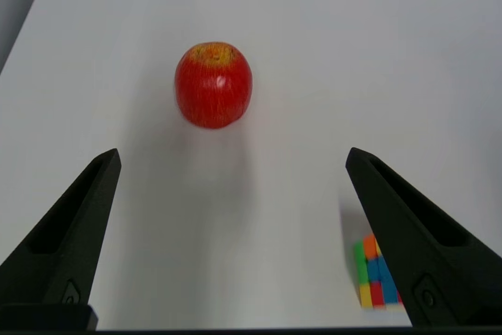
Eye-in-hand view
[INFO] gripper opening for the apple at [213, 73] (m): 0.074
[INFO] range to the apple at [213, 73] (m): 0.267
